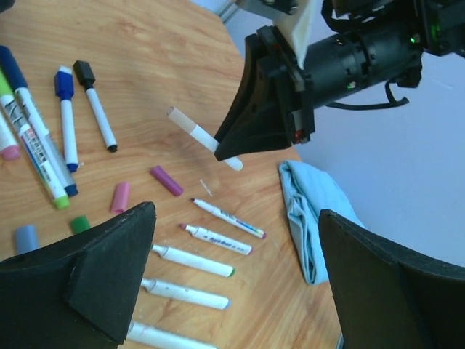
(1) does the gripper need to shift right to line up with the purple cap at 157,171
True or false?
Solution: false
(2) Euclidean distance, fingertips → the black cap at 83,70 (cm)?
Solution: I estimate 24.4 cm.
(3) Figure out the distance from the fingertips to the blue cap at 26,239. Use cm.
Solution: Around 14.6 cm to the blue cap at 26,239.
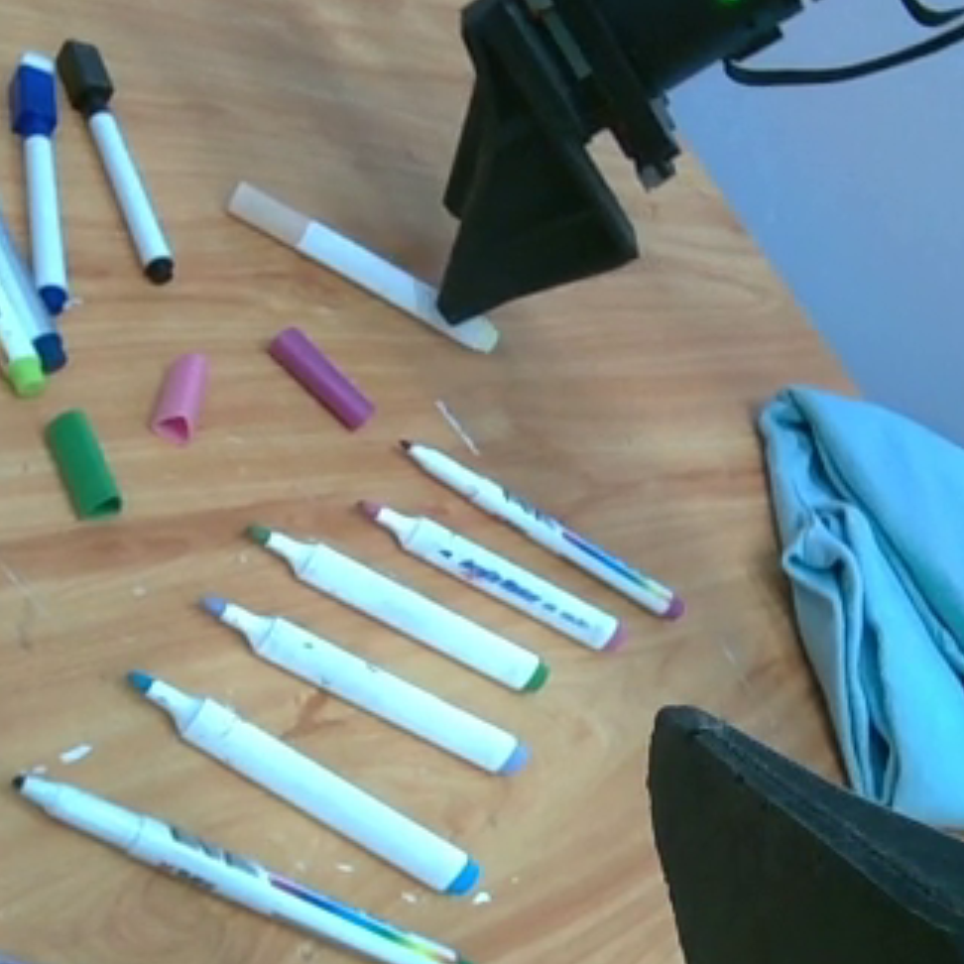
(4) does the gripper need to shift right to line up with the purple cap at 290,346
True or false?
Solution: false
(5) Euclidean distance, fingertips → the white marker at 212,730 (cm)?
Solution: I estimate 15.4 cm.
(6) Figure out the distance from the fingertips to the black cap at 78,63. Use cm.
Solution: Around 33.9 cm to the black cap at 78,63.
